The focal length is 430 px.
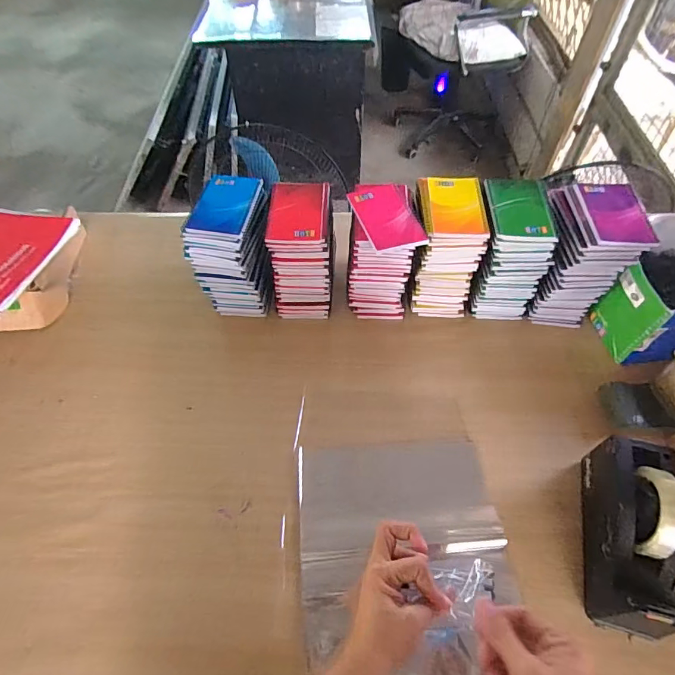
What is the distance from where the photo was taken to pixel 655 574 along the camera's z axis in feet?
1.584

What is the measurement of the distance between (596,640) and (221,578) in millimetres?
442

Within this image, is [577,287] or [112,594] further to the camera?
[577,287]

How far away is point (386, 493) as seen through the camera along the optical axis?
0.617 metres

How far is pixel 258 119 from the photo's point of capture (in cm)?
221.6

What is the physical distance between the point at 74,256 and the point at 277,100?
66.38 inches

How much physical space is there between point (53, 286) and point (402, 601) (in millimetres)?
766

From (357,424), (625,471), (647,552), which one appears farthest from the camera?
(357,424)

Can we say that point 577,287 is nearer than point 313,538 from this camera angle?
No

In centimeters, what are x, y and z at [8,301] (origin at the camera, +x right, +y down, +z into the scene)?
(-54.3, -5.9, 71.2)

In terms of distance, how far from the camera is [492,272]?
0.684 meters

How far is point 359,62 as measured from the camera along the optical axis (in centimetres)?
197.6

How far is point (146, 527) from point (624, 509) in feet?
1.925

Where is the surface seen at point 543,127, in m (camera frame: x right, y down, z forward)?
(1.088, -1.110, 2.277)

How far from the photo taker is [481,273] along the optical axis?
693 millimetres

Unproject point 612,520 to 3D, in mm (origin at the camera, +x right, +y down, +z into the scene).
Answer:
(321, 213, 503)

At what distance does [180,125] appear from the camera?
238.3 centimetres

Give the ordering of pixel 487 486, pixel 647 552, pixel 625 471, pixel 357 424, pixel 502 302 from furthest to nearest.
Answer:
pixel 502 302
pixel 357 424
pixel 487 486
pixel 625 471
pixel 647 552

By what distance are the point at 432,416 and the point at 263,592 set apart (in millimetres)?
334

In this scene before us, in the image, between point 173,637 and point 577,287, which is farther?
point 577,287

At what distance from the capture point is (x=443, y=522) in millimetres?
592

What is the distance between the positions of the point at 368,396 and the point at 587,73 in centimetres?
193.4

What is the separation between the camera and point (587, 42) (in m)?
1.809
